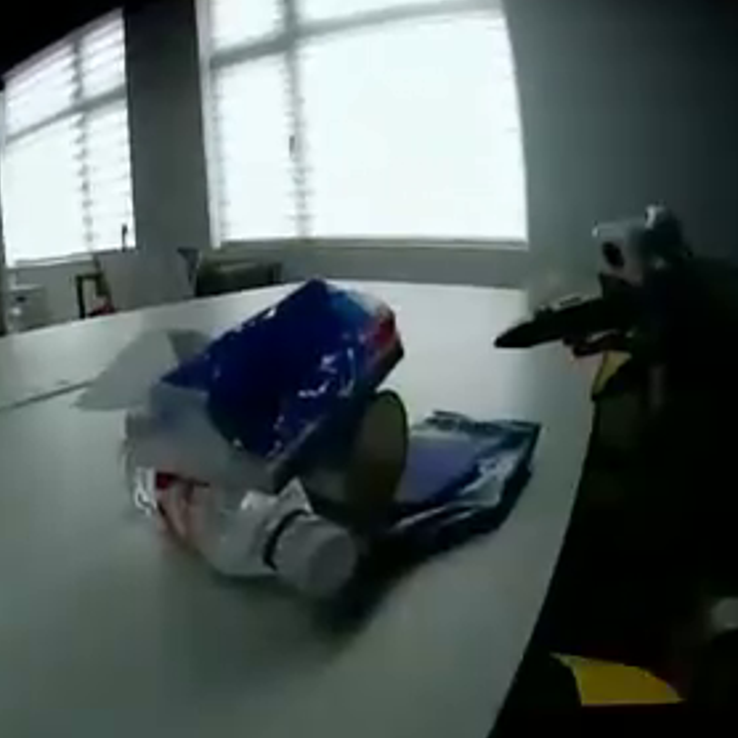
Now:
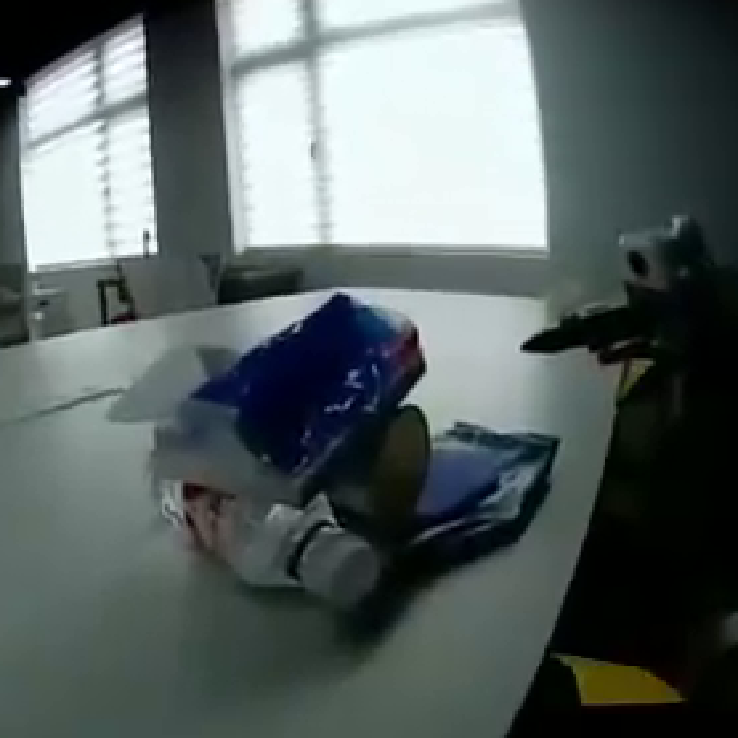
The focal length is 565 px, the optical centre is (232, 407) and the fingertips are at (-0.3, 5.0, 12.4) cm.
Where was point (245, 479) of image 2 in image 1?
[218, 465]
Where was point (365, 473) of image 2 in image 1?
[340, 459]
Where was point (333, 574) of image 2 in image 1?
[309, 562]
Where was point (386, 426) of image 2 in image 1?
[362, 411]
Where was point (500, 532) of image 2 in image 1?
[480, 519]
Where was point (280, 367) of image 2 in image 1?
[251, 351]
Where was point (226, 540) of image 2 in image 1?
[200, 529]
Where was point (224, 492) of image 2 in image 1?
[196, 480]
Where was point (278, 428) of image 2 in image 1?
[251, 413]
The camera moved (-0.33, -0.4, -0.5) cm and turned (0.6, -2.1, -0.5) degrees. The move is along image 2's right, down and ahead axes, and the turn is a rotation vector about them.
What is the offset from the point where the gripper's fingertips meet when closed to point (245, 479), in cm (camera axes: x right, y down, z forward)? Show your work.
Same point in image 1: (218, 465)
Lens distortion: small
With the camera's turn undone = (218, 465) rotated by (-0.6, 2.1, 0.5) degrees = (238, 471)
Parallax in y = 471 - 479 = -8 px, too small to triangulate
Depth by eye ~ 26.4 cm
Right of the camera = (x - centre x) * depth / focal length = (245 - 232) * 26.4 / 565 = 0.6 cm
Down from the camera = (y - centre y) * depth / focal length = (479 - 407) * 26.4 / 565 = 3.4 cm
From the fingertips = (right, down, depth) - fingertips = (0.6, 3.4, 26.4) - (-0.3, 5.0, 12.4) = (0.9, -1.6, 14.0) cm
Between the fingers? no
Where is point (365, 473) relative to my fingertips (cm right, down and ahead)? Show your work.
Same point in image 1: (340, 459)
Lens distortion: small
With the camera's turn undone = (340, 459) rotated by (-0.6, 2.1, 0.5) degrees = (361, 466)
Parallax in y = 466 - 473 = -7 px, too small to triangulate
Depth by eye ~ 28.4 cm
Right of the camera = (x - centre x) * depth / focal length = (365 - 232) * 28.4 / 565 = 6.7 cm
Down from the camera = (y - centre y) * depth / focal length = (473 - 407) * 28.4 / 565 = 3.3 cm
From the fingertips = (right, down, depth) - fingertips = (6.7, 3.3, 28.4) - (-0.3, 5.0, 12.4) = (7.0, -1.7, 16.0) cm
Between the fingers? no
